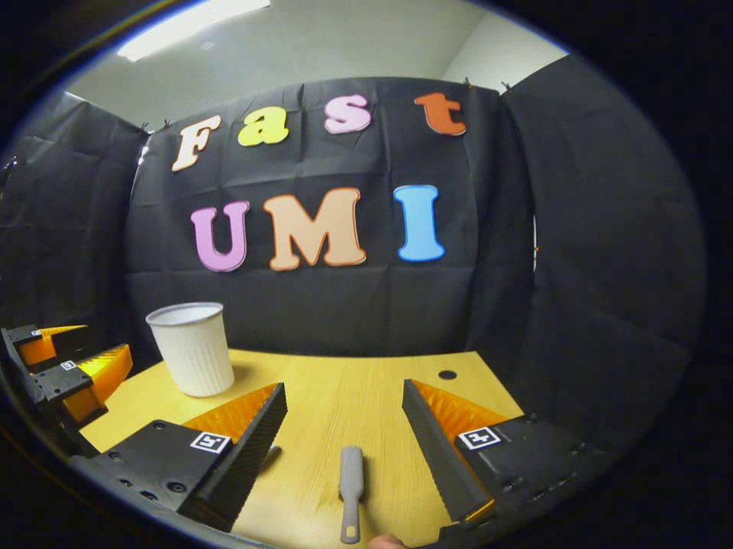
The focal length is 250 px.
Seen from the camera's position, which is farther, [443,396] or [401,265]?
[401,265]

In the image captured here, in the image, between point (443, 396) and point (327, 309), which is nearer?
point (443, 396)

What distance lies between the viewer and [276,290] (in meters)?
0.69

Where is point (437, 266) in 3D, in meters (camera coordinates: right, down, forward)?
(0.198, -0.026, 0.666)

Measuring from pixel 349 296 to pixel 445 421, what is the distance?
604 mm

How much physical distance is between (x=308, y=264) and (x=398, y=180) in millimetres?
376

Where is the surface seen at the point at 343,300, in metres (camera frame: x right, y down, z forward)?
(-0.063, 0.085, 0.688)

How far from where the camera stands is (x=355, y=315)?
2.272 feet

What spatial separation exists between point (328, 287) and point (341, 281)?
0.04 metres

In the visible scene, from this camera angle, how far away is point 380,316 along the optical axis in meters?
0.69

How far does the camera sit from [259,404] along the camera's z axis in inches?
4.02

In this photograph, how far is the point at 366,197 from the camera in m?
0.65

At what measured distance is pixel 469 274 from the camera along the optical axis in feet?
2.18

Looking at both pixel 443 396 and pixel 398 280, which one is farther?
pixel 398 280

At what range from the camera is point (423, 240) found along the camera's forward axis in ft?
2.16

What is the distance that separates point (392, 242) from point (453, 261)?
7.22 inches

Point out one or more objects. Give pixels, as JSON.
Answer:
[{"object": "bin", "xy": [192, 358]}, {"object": "table", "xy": [343, 415]}, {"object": "small grey broom", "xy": [350, 488]}]

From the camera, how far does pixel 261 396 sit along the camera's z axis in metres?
0.11
